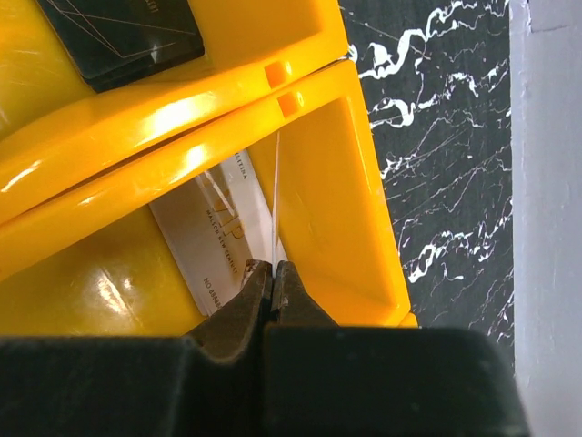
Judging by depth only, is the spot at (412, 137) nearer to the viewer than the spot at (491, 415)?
no
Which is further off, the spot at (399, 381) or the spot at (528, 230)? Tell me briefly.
Looks like the spot at (528, 230).
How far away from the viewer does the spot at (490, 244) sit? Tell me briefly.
Roughly 415 millimeters from the viewpoint.
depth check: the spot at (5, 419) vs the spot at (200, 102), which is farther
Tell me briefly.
the spot at (200, 102)
